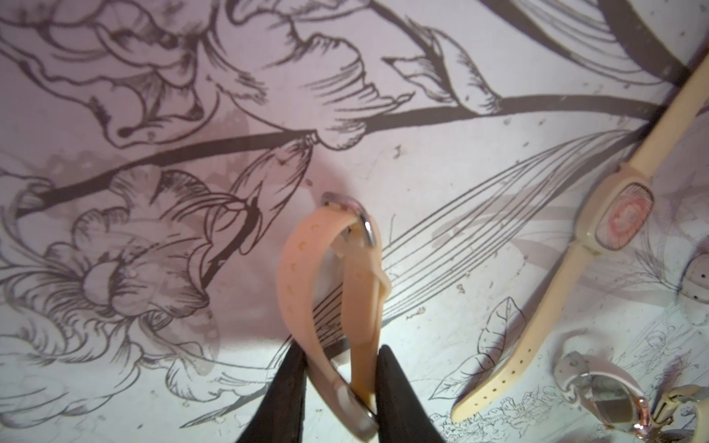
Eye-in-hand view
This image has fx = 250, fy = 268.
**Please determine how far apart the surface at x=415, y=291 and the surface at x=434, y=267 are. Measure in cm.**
The distance is about 1.3 cm.

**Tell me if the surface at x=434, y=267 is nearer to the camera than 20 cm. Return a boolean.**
True

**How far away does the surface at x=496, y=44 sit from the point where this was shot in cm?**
The camera is 8.2 cm from the surface at x=496, y=44.

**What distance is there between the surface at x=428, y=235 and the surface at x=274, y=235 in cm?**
About 6.0 cm.

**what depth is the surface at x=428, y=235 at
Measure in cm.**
Around 10.0 cm.

